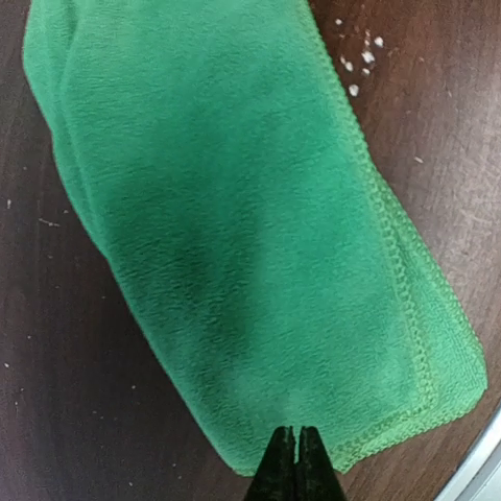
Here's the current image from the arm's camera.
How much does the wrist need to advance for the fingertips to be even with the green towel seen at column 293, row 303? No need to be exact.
About 2 inches.
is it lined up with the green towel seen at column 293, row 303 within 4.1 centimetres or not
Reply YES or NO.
YES.
